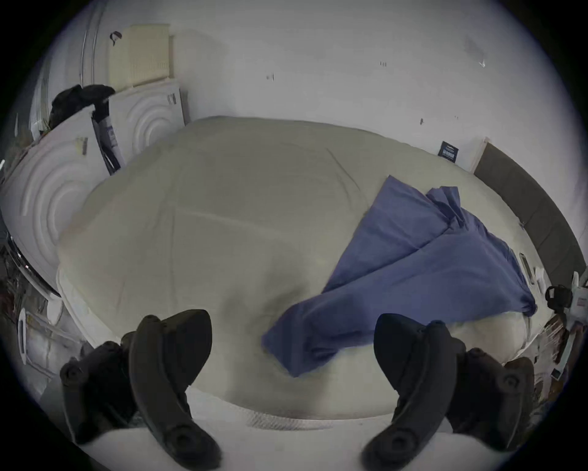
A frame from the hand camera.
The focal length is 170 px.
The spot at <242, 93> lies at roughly 0.829 m from the camera.
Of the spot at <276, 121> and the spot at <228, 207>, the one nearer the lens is the spot at <228, 207>.
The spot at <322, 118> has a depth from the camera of 0.903 m.
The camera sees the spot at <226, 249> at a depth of 0.230 m.
